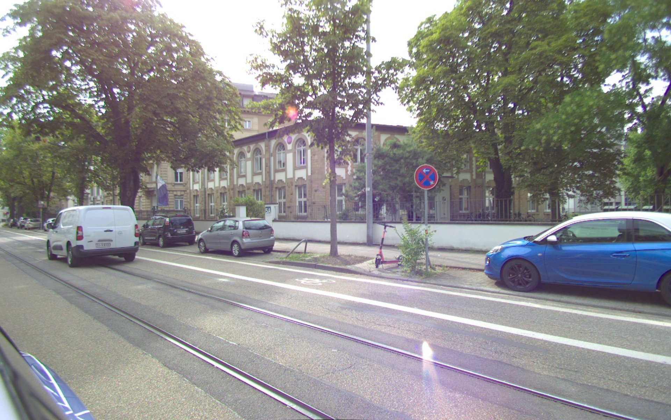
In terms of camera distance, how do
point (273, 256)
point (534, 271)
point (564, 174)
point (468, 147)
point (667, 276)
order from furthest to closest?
point (468, 147)
point (564, 174)
point (273, 256)
point (534, 271)
point (667, 276)

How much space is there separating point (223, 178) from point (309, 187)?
40.1 feet

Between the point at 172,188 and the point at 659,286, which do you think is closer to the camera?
the point at 659,286

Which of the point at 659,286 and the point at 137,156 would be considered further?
the point at 137,156

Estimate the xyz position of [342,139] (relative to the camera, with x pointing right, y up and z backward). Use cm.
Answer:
(37, 208, -1079)

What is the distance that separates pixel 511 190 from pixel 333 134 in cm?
1550

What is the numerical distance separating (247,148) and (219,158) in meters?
12.1

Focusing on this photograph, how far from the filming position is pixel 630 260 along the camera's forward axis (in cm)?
559

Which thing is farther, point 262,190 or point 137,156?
point 262,190

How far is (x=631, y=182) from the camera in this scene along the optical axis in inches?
1641

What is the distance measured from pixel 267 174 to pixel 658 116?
78.5 ft

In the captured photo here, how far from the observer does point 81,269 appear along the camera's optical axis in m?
9.60

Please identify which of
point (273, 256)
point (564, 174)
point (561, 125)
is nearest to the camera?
point (273, 256)

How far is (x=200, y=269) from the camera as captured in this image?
32.3 ft

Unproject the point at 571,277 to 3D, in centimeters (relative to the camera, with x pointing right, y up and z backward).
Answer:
(424, -118, -613)

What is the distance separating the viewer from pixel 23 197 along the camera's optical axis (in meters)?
49.4

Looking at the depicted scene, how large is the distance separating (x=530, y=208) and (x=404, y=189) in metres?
19.5

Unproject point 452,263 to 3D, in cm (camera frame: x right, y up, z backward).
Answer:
(341, -148, -976)

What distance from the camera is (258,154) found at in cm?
3054

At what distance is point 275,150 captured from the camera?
28.8 metres

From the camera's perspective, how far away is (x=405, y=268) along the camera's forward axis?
9.30 meters

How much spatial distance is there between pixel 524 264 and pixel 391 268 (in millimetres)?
3593

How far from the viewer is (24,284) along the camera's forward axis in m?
7.97
